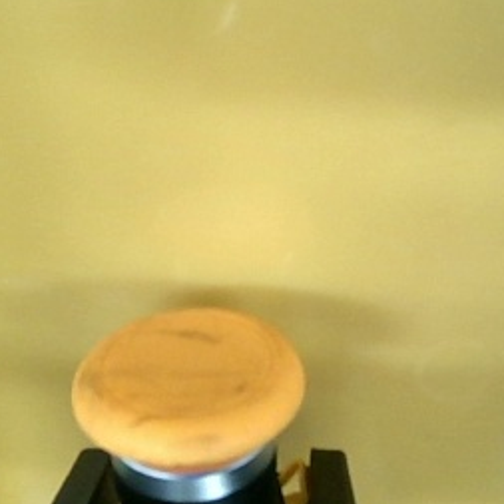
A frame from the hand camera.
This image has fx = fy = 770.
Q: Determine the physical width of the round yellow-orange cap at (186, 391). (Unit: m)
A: 0.038 m
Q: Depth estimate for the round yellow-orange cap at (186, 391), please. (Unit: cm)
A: 12.5 cm
